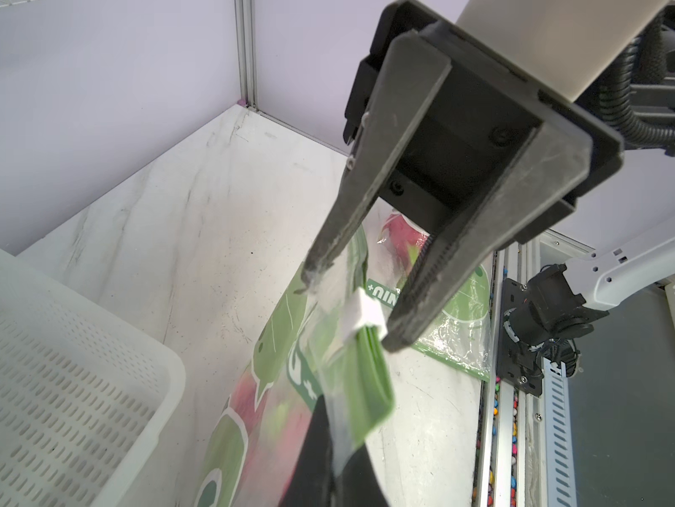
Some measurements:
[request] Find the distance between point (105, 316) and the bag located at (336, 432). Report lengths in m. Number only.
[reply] 0.331
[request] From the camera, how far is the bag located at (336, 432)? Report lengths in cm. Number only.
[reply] 7.6
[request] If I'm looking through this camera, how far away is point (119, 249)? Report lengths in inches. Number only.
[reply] 17.9
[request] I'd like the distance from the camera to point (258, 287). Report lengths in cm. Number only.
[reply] 46.8
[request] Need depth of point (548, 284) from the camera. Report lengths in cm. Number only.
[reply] 41.6
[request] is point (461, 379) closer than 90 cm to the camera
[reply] Yes.
